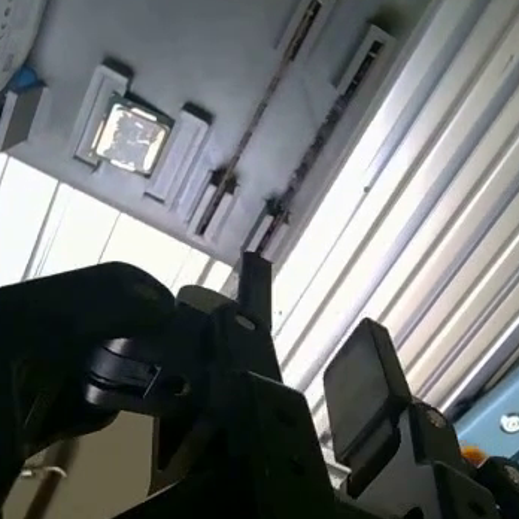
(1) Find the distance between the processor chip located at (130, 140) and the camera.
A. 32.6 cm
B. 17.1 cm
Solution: A. 32.6 cm
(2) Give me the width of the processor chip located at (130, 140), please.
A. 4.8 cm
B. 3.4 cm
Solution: B. 3.4 cm
